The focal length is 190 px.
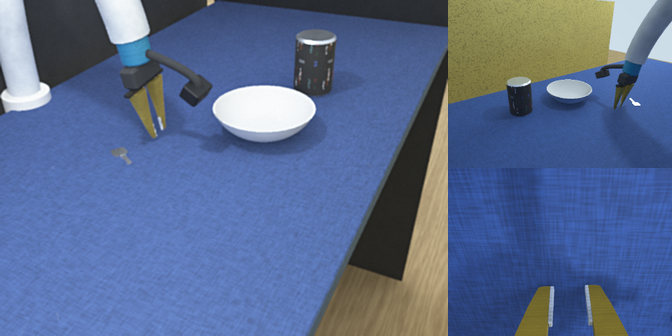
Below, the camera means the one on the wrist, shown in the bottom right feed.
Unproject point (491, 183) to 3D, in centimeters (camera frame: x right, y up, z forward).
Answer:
(-3.1, 3.1, 8.8)

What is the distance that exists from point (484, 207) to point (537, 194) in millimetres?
28

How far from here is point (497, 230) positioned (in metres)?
0.101

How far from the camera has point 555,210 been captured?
3.60 inches

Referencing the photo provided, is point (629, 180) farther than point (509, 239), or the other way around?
point (509, 239)

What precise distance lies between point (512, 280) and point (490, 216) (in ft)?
0.136

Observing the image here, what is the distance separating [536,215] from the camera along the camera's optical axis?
94 millimetres

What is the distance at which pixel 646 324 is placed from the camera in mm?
126

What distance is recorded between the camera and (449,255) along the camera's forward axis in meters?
0.113

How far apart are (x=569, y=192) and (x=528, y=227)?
0.028 m

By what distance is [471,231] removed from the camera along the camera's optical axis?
0.103 meters

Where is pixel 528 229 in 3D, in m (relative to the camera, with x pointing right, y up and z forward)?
(-0.016, 0.011, 0.099)

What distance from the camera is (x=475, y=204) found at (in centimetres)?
9.5

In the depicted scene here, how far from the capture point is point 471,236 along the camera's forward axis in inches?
4.13

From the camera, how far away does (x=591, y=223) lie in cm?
9.3

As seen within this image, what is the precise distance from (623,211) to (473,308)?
11.9 cm

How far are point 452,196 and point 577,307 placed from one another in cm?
9.5

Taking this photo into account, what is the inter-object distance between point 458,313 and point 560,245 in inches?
3.81

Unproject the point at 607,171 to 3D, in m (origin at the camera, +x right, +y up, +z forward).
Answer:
(0.020, 0.035, 0.080)
